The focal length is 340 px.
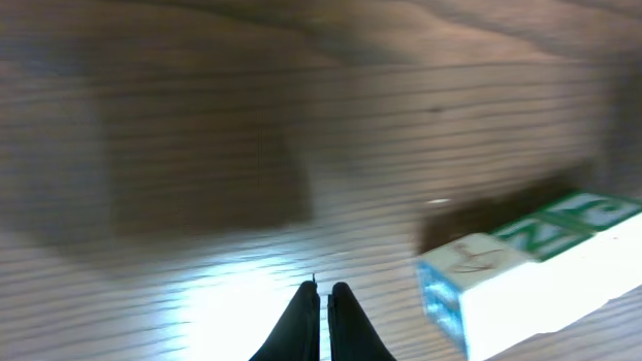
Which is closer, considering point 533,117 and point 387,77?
point 387,77

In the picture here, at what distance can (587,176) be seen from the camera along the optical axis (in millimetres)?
154

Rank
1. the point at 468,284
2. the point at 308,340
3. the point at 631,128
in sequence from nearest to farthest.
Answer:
the point at 308,340
the point at 468,284
the point at 631,128

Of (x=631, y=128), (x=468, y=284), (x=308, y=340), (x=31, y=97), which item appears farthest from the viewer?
(x=631, y=128)

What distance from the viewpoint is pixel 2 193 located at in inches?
3.59

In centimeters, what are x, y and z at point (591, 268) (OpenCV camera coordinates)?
(9.9, 3.2, 12.1)

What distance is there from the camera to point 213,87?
101 mm

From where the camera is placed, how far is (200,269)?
11.1cm

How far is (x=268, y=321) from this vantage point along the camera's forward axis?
0.397ft

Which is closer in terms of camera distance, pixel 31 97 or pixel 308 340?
pixel 308 340

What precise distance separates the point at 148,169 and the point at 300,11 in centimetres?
6.7

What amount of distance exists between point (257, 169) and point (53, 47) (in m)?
0.063

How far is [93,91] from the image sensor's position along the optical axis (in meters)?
0.093

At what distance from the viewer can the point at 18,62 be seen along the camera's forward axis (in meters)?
0.087

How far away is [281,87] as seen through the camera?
10.7cm

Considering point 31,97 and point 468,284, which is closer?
point 31,97

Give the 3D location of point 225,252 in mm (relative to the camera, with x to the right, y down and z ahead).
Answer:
(-32, 24, 112)

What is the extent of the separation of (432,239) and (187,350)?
9.9cm

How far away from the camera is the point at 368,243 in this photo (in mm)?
127

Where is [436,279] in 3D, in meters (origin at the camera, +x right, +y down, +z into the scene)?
(0.042, 0.036, 0.122)

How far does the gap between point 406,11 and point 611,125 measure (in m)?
0.116

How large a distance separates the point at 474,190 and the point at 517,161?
2.4 centimetres

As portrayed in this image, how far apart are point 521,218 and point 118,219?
0.154m
